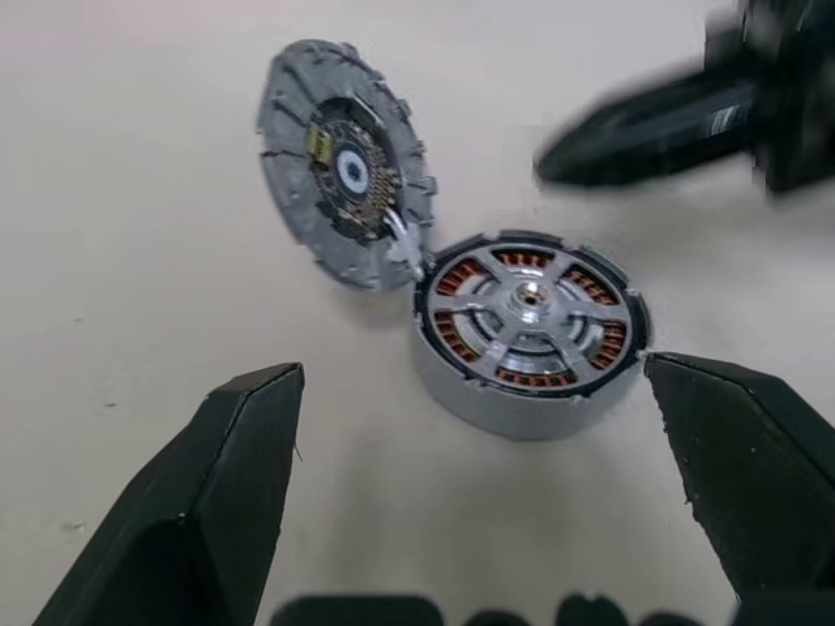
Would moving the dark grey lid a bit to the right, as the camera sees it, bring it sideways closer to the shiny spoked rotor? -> yes
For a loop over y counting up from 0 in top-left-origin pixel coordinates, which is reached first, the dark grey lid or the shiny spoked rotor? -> the dark grey lid
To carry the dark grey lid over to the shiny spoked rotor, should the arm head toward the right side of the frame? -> yes
